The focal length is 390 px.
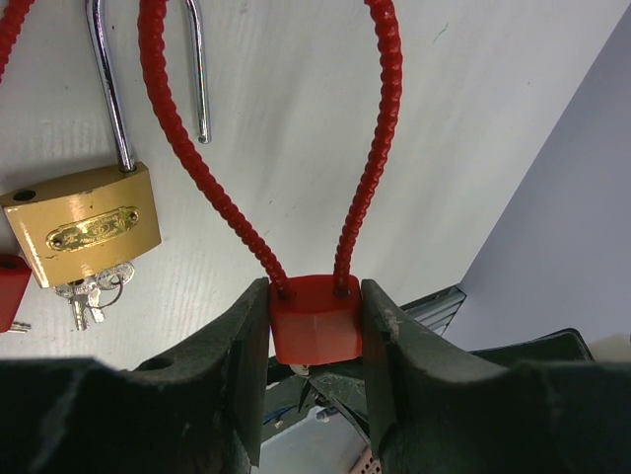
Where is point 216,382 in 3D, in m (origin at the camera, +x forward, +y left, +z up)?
(0.064, 0.018, -0.025)

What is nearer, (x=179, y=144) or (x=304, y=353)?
(x=179, y=144)

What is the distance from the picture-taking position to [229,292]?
279mm

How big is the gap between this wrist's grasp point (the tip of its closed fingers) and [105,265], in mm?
105

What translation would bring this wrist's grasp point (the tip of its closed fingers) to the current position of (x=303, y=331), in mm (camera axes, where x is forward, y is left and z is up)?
(-16, 4, -14)

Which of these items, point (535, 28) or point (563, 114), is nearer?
point (535, 28)

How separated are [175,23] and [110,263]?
112 mm

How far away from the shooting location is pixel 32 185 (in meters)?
0.156

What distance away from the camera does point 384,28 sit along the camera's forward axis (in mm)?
91

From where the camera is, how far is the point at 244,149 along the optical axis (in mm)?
218

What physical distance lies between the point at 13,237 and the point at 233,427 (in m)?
0.149

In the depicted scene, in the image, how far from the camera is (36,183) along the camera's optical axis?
158mm

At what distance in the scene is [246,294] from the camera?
0.407 feet

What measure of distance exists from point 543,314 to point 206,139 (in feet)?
2.082

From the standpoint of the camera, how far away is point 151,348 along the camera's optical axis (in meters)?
0.258

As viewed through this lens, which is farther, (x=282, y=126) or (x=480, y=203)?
(x=480, y=203)

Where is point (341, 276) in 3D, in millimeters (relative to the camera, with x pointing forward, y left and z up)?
(128, -7, -13)

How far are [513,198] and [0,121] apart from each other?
663 mm

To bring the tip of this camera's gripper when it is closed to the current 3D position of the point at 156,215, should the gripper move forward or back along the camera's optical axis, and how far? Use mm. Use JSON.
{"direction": "forward", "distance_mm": 43}

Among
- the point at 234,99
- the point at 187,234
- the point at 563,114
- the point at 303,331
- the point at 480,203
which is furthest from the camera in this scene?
the point at 563,114

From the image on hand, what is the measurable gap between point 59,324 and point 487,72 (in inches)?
14.76

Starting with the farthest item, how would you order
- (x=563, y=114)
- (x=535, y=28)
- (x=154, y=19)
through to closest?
(x=563, y=114) > (x=535, y=28) > (x=154, y=19)

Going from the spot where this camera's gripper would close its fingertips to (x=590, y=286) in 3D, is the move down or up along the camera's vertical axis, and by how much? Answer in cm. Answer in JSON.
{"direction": "down", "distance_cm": 5.8}

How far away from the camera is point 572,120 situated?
570 mm

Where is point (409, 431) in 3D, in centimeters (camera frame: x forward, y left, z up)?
(6.5, -1.5, -3.3)

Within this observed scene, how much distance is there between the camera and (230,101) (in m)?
0.195

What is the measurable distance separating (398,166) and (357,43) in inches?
4.96
